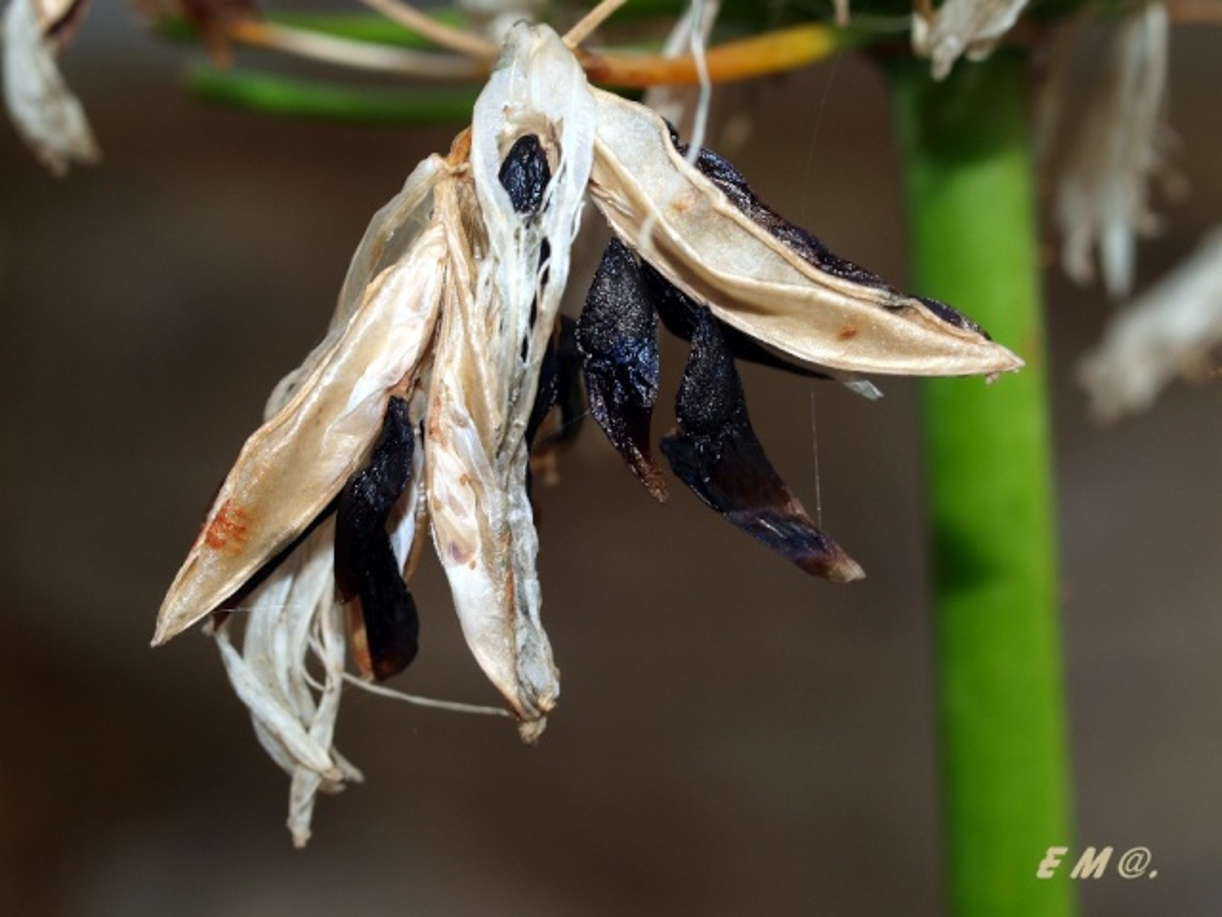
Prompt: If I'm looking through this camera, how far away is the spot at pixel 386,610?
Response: 13.4cm.

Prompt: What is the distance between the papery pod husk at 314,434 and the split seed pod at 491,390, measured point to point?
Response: 1.2cm.

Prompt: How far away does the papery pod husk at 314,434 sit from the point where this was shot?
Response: 12.9cm.

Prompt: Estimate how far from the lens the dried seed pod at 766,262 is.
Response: 12.7cm.

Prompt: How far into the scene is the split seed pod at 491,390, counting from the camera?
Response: 12.8cm.

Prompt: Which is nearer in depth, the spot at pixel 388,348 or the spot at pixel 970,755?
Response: The spot at pixel 388,348.

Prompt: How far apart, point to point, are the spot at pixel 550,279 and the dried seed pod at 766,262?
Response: 1.4cm.

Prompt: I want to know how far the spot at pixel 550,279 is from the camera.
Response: 13.0cm.

